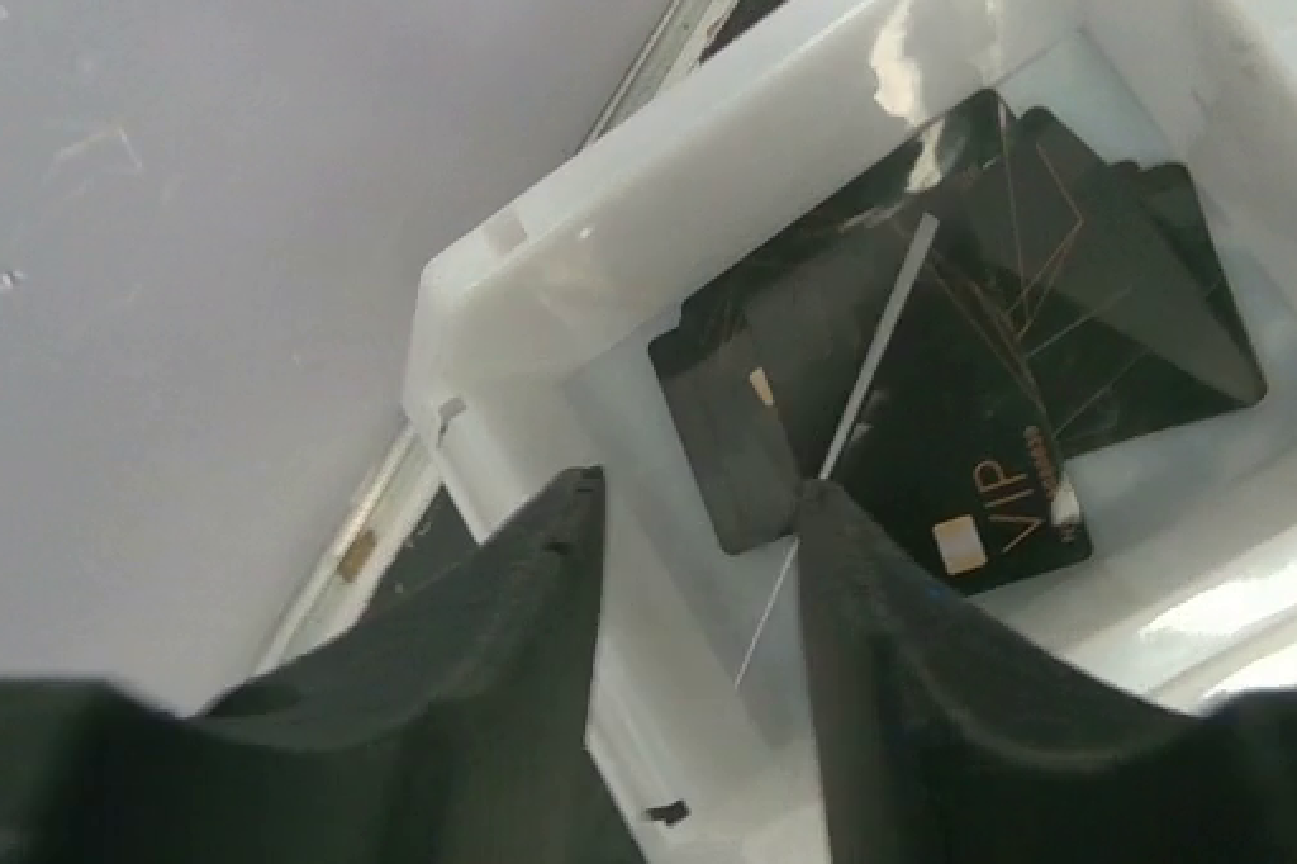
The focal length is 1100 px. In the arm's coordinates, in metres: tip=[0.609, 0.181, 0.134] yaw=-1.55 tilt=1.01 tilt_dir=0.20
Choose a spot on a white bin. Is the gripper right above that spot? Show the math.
White bin: pixel (1280, 84)
Going straight down, the gripper lands at: (823, 495)
Gap right in the image ≈ 0.083 m
Gap up in the image ≈ 0.064 m
Image right, in the arm's axes = (cos(yaw), sin(yaw)) = (cos(-1.55), sin(-1.55)) = (0.021, -1.000)
Image up, in the arm's axes = (-sin(yaw), cos(yaw)) = (1.000, 0.021)
Move = gap right × image right + gap up × image up = 0.083 × (0.021, -1.000) + 0.064 × (1.000, 0.021) = (0.066, -0.082) m
Target = tip + move = (0.609, 0.181) + (0.066, -0.082) = (0.675, 0.099) m
Distance to move = √(0.066² + (-0.082)²) = 0.105 m
Lined up (within 0.02 m)? 0.105 ≥ 0.02, so no
